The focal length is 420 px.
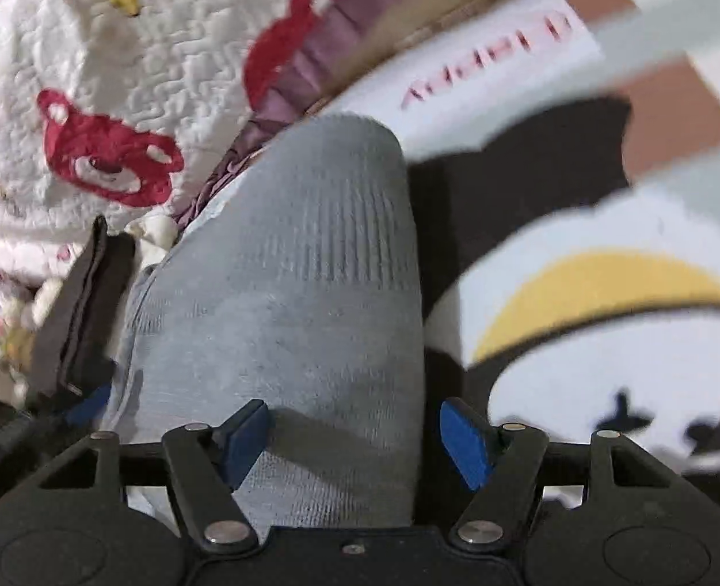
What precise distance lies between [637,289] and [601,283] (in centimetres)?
1.8

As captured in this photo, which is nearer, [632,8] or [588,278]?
[588,278]

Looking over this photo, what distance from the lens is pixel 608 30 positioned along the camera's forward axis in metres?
0.209

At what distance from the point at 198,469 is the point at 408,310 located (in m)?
0.130

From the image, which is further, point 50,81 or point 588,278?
point 50,81

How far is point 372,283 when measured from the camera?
0.618 ft

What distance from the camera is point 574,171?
196 millimetres

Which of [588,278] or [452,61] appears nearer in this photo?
[588,278]

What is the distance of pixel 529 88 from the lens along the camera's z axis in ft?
0.787

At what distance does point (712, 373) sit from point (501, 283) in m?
0.111

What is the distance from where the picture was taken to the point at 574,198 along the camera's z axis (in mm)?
191

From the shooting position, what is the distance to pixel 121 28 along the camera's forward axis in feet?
1.106

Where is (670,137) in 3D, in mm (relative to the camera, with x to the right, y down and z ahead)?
(155, -79, 162)

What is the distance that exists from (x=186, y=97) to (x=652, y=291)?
0.481 metres

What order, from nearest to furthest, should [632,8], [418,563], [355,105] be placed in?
1. [418,563]
2. [632,8]
3. [355,105]

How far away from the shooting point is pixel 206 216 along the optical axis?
53.9cm

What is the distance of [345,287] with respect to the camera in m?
0.186

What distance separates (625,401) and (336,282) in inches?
5.17

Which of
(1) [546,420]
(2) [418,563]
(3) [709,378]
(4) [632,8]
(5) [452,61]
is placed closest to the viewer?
(2) [418,563]

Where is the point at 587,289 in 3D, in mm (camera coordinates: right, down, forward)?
(100, -2, 170)

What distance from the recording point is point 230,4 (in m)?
0.328

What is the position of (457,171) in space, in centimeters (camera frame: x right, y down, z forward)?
(6.1, -7.6, 25.6)

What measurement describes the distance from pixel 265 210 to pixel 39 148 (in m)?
0.534
